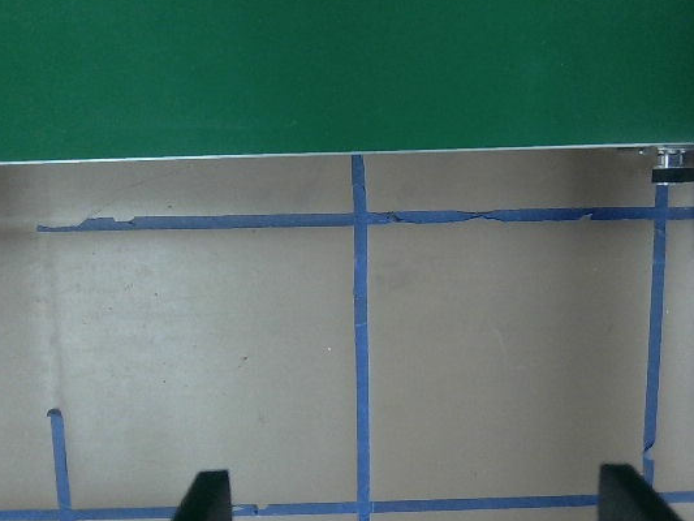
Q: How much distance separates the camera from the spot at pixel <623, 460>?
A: about 50.3 centimeters
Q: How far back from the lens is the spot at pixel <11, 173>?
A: about 47.4 centimeters
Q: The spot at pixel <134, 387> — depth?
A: about 49.7 centimeters
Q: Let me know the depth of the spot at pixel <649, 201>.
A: about 47.2 centimeters
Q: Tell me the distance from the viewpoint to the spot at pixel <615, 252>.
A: about 47.8 centimeters
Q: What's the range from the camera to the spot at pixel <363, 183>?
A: about 47.2 centimeters
